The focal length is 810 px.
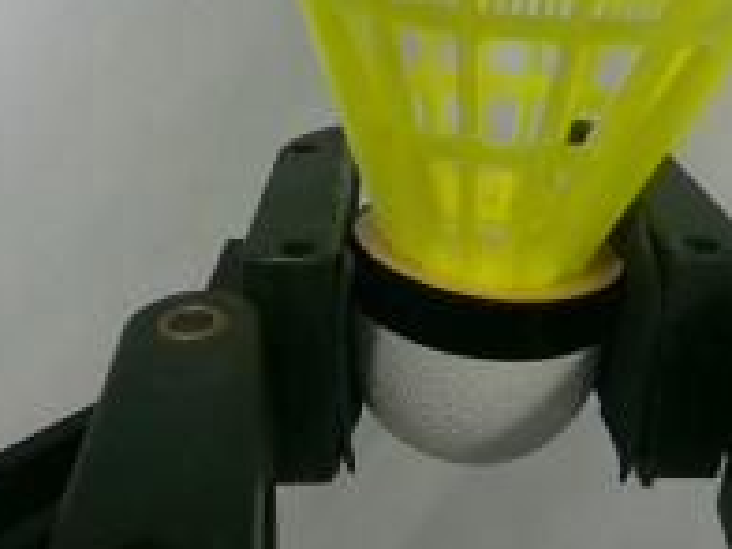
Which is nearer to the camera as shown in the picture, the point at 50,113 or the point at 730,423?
the point at 730,423

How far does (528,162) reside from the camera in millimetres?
75

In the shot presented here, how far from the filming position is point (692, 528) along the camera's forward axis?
0.447 ft

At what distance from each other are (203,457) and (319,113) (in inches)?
3.85

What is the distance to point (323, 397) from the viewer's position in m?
0.09

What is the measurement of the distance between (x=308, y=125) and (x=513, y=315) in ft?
0.25

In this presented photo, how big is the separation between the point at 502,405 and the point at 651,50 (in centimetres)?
4.0

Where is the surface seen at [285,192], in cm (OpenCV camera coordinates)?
(-0.9, -1.0, 9.7)

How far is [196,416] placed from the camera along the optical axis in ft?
0.21

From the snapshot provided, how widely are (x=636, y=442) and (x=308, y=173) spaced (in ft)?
0.16

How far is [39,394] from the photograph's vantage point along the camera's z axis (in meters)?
0.14

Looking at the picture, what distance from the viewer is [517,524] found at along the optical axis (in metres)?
0.14

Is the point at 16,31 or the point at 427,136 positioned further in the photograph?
the point at 16,31

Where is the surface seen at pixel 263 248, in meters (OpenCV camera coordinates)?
(-0.010, -0.003, 0.084)

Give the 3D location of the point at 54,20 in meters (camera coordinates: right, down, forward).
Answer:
(-0.059, -0.048, 0.152)

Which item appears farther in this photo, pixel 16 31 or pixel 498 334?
pixel 16 31

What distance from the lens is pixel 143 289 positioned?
144 mm

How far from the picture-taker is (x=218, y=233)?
0.477 ft

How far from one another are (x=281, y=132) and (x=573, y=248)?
0.08m

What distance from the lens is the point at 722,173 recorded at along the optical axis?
14.5 cm

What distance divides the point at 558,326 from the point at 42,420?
0.10 meters
